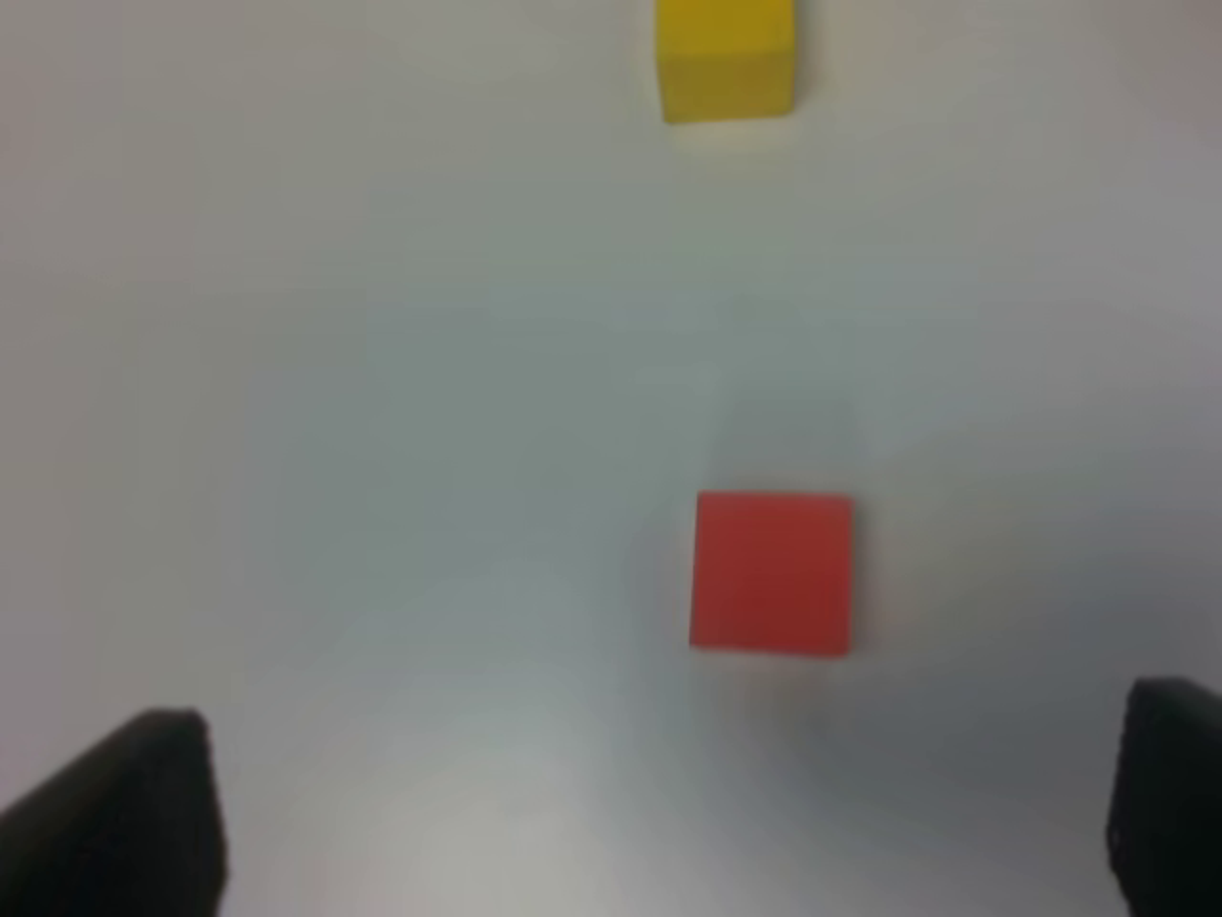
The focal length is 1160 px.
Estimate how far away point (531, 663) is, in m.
0.30
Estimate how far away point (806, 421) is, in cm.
31.1
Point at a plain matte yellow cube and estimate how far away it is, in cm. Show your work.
Pixel: (749, 85)
Edge pixels: (657, 61), (793, 61)
Span in the image = 793 - 657 = 136 px
Physical span ~ 3.6 cm
Distance from the camera = focal length * physical span / span in the image = 1160 * 3.6 / 136 = 30.7 cm
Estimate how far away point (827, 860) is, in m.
0.29
